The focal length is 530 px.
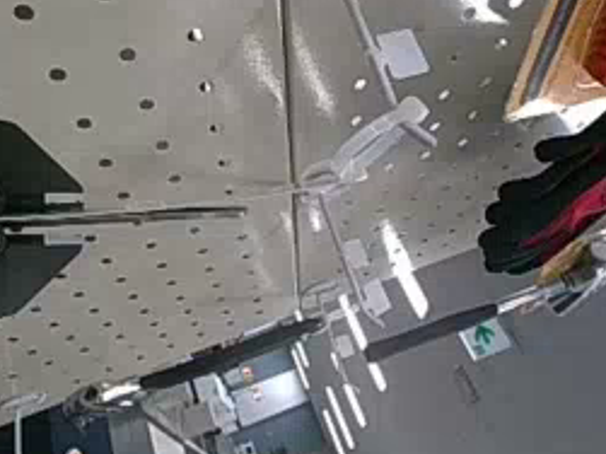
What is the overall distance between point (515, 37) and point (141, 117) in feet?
0.69

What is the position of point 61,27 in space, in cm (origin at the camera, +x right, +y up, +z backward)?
(-9.0, 7.5, -19.3)

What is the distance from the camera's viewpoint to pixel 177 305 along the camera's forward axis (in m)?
0.42

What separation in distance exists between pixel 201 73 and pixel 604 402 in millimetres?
2430

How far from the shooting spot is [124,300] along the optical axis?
37.9 centimetres

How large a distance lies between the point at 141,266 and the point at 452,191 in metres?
0.26

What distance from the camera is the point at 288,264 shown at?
43.5 cm

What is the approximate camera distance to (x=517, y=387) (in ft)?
8.94

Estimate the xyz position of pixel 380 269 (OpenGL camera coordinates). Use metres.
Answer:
(0.076, -0.042, -0.520)

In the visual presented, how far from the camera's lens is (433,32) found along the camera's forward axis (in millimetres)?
269

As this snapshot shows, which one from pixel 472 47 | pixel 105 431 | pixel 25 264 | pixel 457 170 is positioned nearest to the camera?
pixel 25 264

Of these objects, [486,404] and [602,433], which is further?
[486,404]

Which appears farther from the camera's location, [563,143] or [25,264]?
[563,143]

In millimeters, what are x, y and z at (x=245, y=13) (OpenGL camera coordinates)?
(-24, 90, -219)

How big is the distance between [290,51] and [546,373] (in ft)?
8.58

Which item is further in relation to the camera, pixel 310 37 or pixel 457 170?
pixel 457 170

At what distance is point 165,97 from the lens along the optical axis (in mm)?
239

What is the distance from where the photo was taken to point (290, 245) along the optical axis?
1.338ft

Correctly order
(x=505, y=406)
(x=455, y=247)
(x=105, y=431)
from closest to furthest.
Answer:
1. (x=455, y=247)
2. (x=105, y=431)
3. (x=505, y=406)

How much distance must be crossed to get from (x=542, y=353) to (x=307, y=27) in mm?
2572

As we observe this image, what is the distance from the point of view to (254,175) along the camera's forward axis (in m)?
0.31

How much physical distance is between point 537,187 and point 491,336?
2.71m

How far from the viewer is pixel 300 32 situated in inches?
9.36
